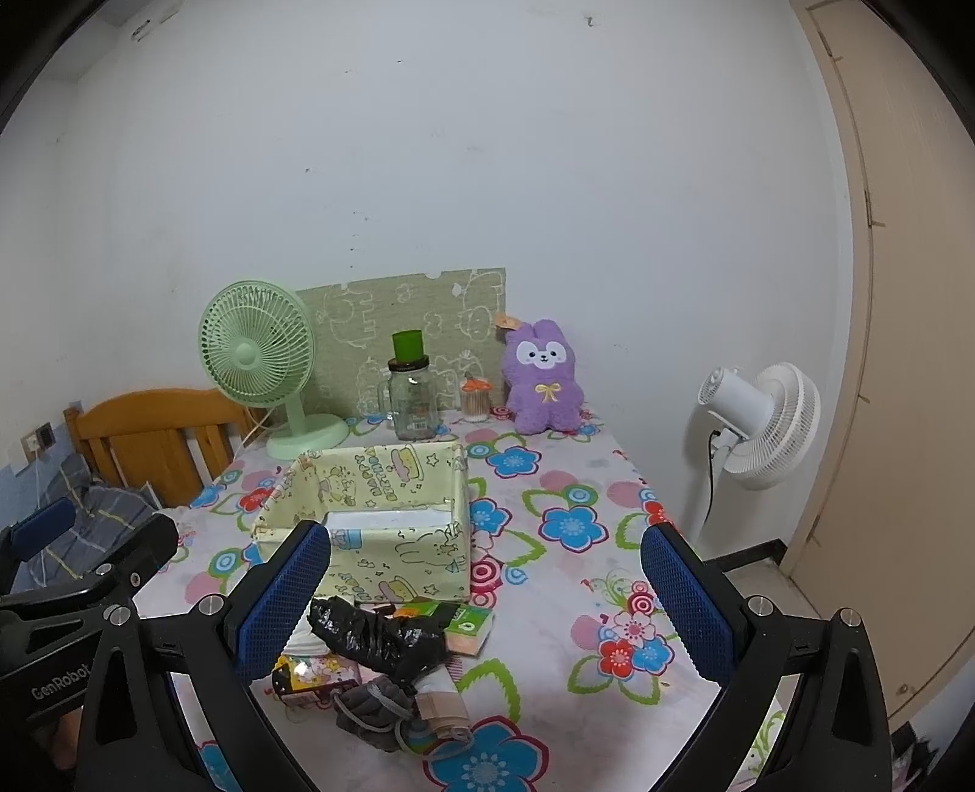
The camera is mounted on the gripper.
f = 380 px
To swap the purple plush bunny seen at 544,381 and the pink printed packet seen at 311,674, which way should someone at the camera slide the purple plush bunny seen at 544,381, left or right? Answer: Left.
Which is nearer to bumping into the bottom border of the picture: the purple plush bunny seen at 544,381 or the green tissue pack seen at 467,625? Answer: The green tissue pack.
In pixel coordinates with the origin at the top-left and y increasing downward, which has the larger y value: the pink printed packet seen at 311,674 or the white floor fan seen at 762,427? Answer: The pink printed packet.
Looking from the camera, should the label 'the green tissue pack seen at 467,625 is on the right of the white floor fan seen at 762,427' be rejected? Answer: Yes.
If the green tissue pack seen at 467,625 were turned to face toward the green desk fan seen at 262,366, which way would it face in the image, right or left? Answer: Left.
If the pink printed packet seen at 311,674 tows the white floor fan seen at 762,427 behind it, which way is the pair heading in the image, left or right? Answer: Left.
